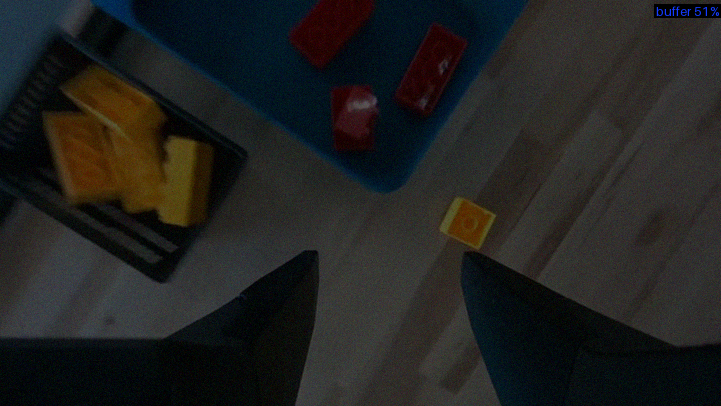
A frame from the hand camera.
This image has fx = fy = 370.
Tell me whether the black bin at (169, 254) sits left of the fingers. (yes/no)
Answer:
Yes
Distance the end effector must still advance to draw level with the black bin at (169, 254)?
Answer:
About 15.7 centimeters
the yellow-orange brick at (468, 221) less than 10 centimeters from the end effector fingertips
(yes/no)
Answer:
No
